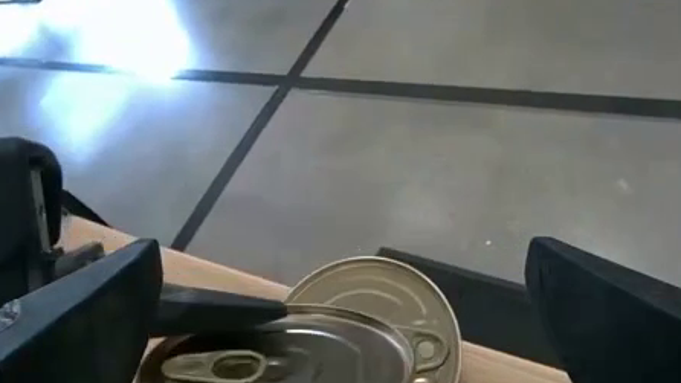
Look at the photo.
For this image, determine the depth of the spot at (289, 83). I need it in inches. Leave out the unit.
82.6
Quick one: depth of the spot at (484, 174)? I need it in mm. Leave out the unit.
1511
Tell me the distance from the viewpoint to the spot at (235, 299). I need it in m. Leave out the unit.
0.183
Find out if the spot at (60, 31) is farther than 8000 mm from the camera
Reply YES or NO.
NO
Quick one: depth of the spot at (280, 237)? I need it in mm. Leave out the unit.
1618
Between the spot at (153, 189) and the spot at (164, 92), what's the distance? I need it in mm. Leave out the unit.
653
